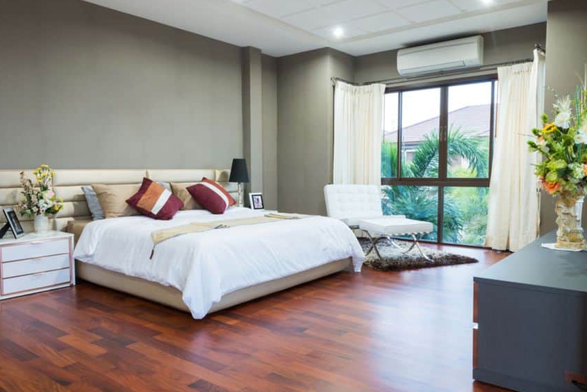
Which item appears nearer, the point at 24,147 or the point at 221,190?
the point at 24,147

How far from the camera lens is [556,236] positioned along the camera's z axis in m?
3.11

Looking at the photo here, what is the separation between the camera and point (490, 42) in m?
5.51

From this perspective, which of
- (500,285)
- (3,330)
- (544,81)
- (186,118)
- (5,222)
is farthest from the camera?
(186,118)

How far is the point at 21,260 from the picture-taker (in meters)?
3.65

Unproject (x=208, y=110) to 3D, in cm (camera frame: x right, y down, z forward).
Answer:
(-111, -113, 579)

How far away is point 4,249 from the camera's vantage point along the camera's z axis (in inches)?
140

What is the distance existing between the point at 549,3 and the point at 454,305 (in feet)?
10.8

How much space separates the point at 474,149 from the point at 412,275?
7.95ft

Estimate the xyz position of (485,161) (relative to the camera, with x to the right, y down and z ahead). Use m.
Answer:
(2.52, -0.45, 5.75)

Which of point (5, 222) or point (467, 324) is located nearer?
point (467, 324)

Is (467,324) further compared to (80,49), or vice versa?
(80,49)

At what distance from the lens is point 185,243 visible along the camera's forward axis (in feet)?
10.1

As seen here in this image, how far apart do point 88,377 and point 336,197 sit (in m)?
3.84

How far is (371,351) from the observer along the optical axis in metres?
2.52

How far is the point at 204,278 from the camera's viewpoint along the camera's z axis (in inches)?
117

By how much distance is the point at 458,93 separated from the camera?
5990 mm

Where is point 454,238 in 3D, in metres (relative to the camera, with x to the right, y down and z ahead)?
(2.23, 0.58, 6.05)

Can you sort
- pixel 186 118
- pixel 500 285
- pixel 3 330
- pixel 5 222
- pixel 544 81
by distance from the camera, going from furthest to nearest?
pixel 186 118 > pixel 544 81 > pixel 5 222 > pixel 3 330 > pixel 500 285

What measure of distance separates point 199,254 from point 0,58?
272 cm

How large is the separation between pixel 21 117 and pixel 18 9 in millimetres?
978

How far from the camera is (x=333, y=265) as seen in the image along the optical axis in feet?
14.1

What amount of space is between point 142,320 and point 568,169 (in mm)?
2892
